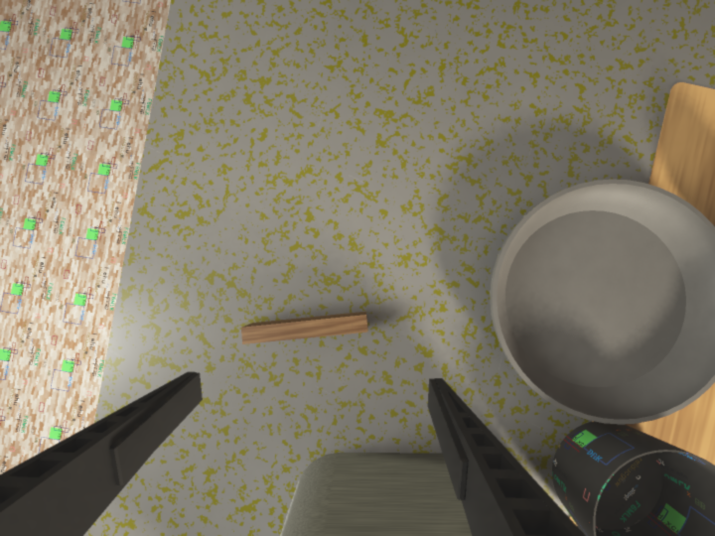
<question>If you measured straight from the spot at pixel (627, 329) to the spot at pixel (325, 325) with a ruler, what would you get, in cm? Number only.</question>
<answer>24</answer>
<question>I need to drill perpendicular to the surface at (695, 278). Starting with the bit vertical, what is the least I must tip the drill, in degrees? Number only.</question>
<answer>33</answer>
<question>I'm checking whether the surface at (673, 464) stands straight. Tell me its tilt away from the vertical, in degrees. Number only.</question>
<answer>7</answer>
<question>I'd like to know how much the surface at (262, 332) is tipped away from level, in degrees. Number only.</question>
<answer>0</answer>
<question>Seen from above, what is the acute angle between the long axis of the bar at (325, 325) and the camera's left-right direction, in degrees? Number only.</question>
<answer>6</answer>
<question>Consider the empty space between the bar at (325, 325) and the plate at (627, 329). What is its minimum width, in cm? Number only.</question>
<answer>9</answer>
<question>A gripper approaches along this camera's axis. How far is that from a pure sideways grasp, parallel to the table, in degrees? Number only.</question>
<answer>88</answer>
